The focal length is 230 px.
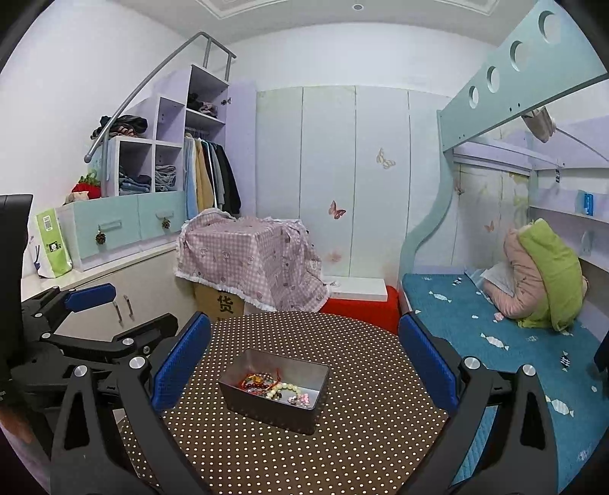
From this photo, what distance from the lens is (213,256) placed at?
3.764 feet

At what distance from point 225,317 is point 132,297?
20.83 inches

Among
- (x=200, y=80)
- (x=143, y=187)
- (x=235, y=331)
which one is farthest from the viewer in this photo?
(x=200, y=80)

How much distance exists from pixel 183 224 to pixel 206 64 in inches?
47.01

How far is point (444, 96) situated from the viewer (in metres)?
1.240

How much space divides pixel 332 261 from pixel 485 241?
4.003ft

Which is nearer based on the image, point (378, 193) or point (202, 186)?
point (202, 186)

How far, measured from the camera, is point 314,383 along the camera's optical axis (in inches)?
13.27

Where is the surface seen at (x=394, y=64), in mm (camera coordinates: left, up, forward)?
(-693, 1392, 1278)

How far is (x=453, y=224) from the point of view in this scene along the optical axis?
4.765 ft

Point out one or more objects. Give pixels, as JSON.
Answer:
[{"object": "bracelets", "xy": [276, 388]}]

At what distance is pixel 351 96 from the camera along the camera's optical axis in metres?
1.432

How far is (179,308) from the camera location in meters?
1.142

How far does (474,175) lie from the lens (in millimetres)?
1323

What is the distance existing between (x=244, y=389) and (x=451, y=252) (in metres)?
1.674

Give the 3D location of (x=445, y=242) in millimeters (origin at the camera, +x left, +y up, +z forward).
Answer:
(-1038, 37, 1493)

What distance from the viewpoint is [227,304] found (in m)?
1.201

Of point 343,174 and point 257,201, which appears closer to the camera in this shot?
point 343,174
